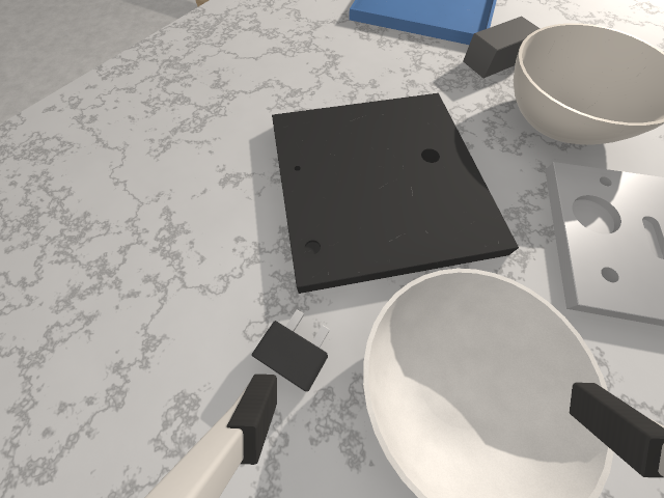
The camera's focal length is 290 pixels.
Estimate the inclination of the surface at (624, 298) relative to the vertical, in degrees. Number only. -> 90
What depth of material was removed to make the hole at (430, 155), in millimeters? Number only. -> 12
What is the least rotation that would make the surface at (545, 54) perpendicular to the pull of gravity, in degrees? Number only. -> 62
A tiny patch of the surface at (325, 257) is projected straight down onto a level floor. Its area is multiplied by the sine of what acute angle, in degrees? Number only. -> 90
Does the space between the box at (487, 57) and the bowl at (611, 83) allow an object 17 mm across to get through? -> Yes
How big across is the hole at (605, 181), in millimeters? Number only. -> 11
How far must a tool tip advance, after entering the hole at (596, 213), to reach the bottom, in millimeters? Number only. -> 7
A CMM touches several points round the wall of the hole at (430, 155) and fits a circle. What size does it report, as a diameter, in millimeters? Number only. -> 17
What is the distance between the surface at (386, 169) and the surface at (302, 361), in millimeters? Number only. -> 181
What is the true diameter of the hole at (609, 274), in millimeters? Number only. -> 13
